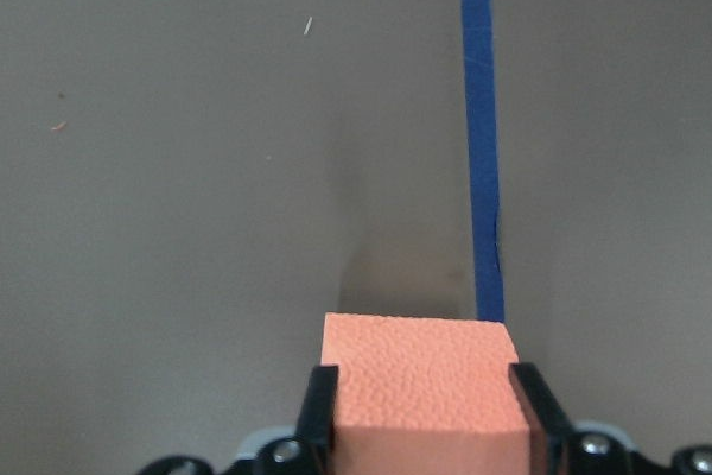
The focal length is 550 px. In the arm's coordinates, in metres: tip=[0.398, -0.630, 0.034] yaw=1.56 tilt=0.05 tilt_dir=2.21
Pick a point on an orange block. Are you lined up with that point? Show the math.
Orange block: at (424, 392)
Spot straight below the gripper: (423, 396)
Offset right in the picture ≈ -0.001 m
Offset up in the picture ≈ 0.010 m
Picture right, in the arm's axes = (cos(yaw), sin(yaw)) = (cos(1.56), sin(1.56)) = (0.011, 1.000)
Picture up, in the arm's axes = (-sin(yaw), cos(yaw)) = (-1.000, 0.011)
Move = offset right · picture right + offset up · picture up = -0.001 · (0.011, 1.000) + 0.010 · (-1.000, 0.011) = (-0.010, -0.001) m
Target = tip + move = (0.398, -0.630) + (-0.010, -0.001) = (0.388, -0.631) m
Distance to move = √((-0.010)² + (-0.001)²) = 0.010 m
Lined up (within 0.02 m)? 0.010 < 0.02, so yes
